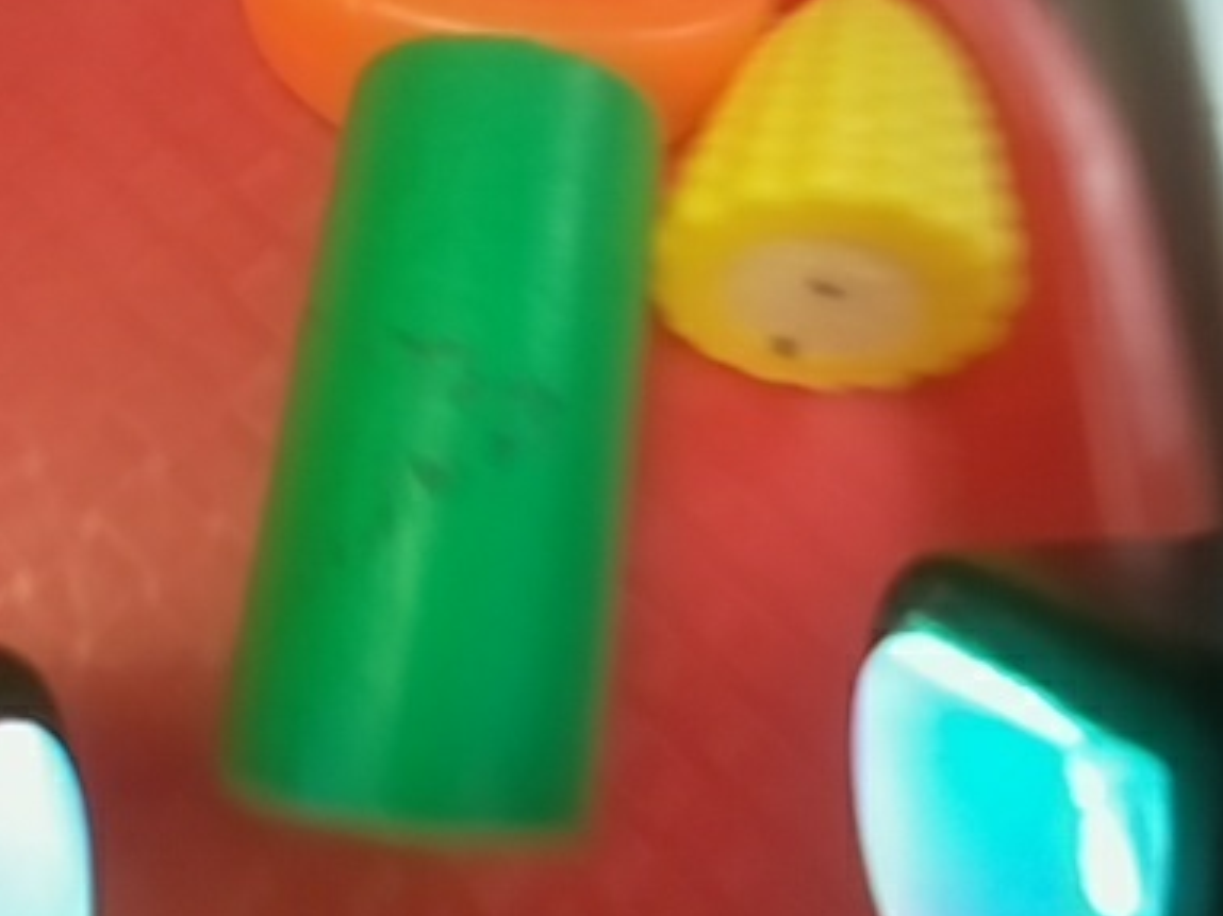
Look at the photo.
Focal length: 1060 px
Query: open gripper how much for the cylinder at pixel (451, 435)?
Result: 1.1 inches
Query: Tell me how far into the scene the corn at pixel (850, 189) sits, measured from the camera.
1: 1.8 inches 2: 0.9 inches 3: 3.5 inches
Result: 3
